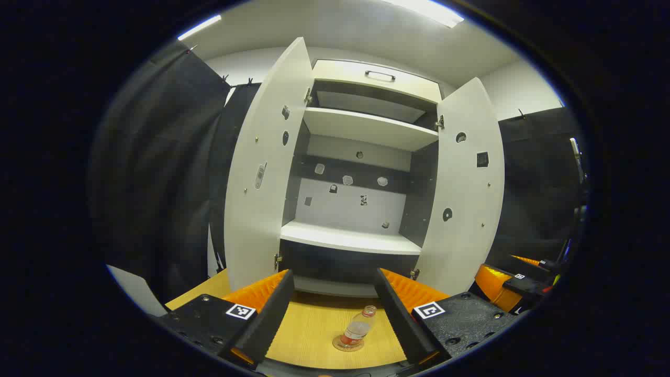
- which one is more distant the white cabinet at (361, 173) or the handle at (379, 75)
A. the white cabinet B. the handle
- A
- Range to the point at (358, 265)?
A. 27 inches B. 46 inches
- A
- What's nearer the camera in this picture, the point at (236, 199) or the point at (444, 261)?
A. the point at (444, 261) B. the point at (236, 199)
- B
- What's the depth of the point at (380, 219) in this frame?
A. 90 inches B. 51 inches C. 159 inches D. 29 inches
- D
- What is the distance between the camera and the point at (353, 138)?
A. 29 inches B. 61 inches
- A
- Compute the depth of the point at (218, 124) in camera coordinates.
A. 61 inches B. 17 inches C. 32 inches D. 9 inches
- C
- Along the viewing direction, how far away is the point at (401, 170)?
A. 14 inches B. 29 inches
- B
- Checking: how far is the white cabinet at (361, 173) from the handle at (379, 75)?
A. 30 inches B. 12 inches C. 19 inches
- C
